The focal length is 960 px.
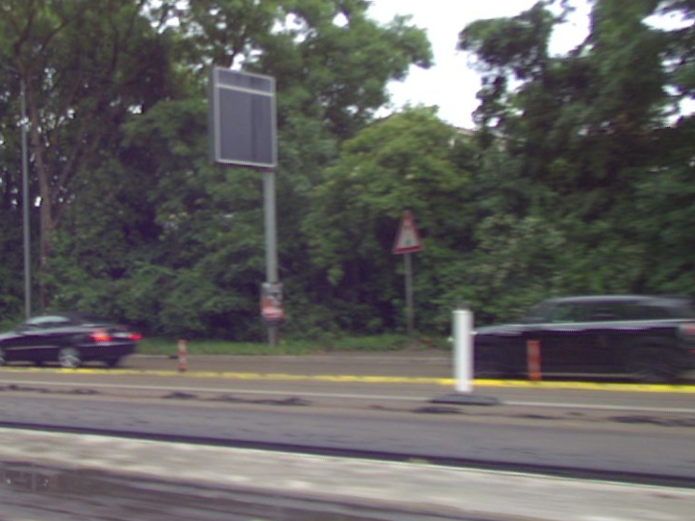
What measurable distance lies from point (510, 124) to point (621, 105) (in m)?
2.81

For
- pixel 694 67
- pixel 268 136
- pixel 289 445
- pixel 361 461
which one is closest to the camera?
pixel 361 461

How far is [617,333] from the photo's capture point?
17.1 m

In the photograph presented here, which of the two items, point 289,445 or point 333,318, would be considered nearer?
point 289,445

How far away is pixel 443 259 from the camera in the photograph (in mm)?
26300

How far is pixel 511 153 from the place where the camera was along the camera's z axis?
26.9 metres

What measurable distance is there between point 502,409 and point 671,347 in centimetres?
518

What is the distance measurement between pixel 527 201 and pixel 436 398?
1354 cm

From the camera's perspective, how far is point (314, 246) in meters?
28.0

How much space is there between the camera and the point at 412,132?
27.2 metres

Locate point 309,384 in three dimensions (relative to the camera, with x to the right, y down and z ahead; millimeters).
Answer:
(-701, 2124, 17282)

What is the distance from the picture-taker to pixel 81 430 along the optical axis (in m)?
11.2

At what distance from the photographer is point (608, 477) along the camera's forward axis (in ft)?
27.7

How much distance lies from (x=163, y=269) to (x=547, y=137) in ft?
36.8

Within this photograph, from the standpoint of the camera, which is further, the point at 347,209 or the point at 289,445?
the point at 347,209

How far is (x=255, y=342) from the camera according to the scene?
2803 centimetres

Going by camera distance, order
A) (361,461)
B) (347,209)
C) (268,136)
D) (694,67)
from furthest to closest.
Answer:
(347,209), (268,136), (694,67), (361,461)

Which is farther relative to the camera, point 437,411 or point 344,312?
point 344,312

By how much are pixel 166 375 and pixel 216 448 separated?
10.2 meters

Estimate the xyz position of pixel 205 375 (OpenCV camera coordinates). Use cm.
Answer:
(-288, 229, 1955)

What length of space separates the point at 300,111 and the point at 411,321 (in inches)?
330

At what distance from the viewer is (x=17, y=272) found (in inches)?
1468

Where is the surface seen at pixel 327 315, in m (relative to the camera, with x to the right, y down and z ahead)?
(-0.64, 1.52, 27.86)
